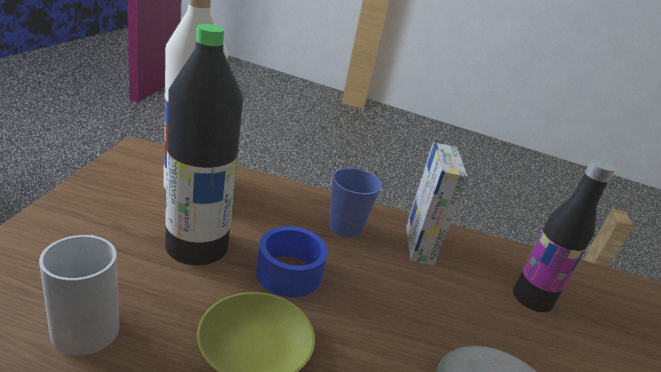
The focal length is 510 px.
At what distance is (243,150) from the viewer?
2705 mm

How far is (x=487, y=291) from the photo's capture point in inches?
30.05

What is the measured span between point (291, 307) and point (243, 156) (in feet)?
6.841

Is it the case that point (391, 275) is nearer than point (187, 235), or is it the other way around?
point (187, 235)

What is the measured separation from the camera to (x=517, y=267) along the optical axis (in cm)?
83.0

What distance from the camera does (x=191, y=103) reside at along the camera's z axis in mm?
575

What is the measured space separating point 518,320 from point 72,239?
1.912 ft

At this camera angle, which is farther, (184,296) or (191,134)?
(184,296)

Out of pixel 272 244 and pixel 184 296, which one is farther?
pixel 272 244

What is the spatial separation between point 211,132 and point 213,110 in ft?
0.088

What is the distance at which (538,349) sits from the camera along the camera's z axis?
679mm

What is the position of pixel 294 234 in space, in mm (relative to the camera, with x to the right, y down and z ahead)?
(-52, 69, 726)

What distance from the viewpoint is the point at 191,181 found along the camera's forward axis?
2.051ft

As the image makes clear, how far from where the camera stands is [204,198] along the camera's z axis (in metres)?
0.639

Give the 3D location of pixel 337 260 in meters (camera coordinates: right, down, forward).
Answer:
(0.010, 0.111, 0.760)

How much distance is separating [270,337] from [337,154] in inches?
90.20

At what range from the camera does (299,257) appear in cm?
74.5
